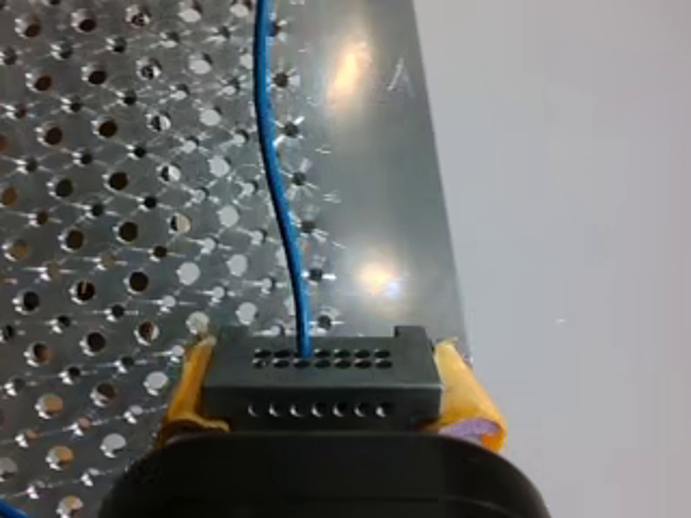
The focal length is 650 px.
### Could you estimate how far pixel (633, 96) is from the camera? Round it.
Roughly 32 cm.

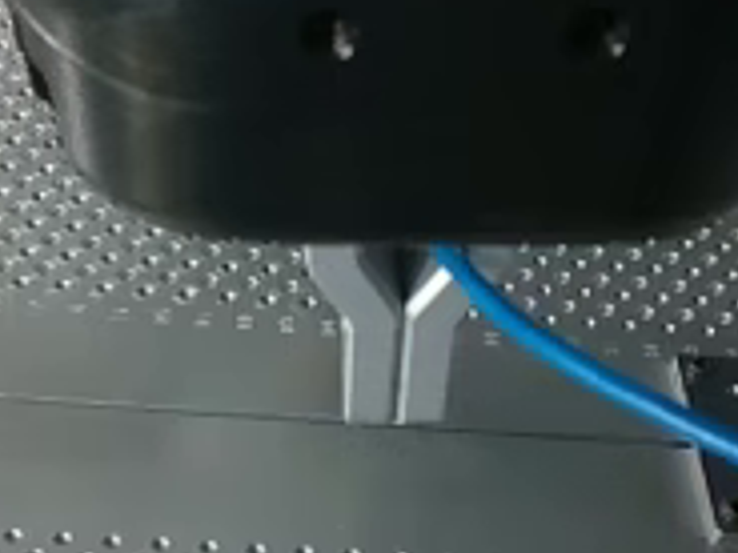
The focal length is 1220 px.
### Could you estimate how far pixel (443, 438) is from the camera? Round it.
Roughly 55 cm.

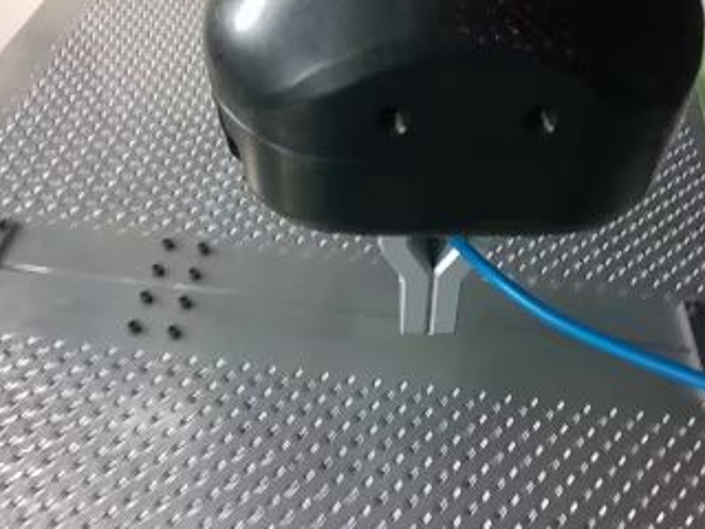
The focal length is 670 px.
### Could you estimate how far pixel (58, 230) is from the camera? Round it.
Roughly 59 cm.

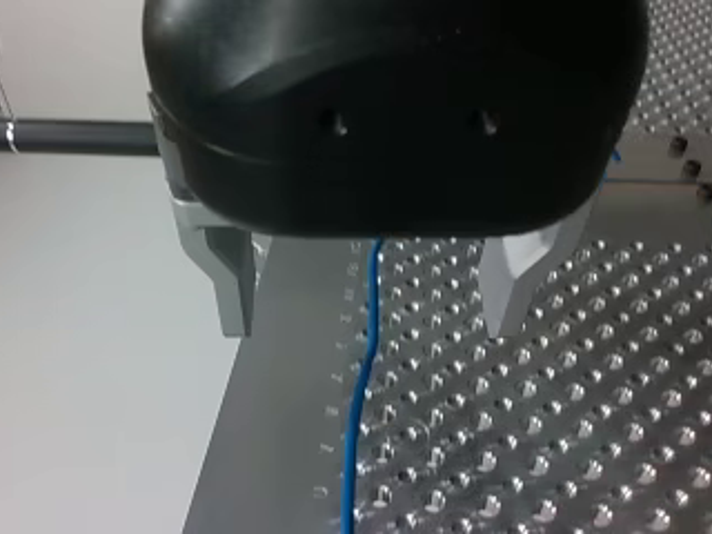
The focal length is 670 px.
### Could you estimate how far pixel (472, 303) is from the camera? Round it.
Roughly 34 cm.

